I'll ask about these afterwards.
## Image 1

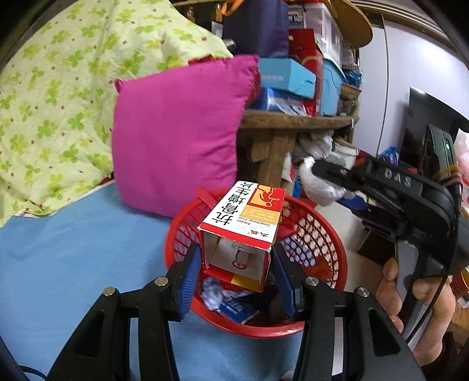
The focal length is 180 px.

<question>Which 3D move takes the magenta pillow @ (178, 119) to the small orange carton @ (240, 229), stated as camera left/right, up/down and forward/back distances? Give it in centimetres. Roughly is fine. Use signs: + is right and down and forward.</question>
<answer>(11, 17, -19)</answer>
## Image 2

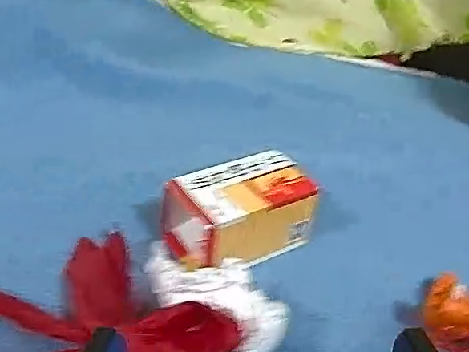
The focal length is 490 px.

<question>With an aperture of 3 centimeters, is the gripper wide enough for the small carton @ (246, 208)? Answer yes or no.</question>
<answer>no</answer>
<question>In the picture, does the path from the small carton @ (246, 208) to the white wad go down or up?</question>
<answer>down</answer>
